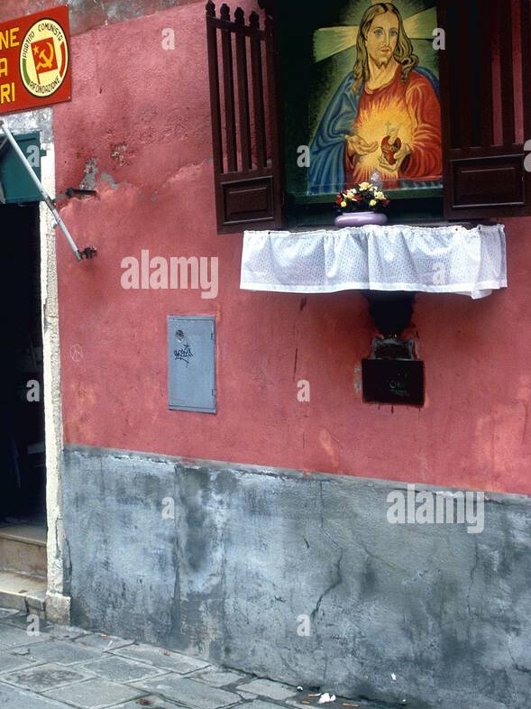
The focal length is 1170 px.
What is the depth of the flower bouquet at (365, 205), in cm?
594.5
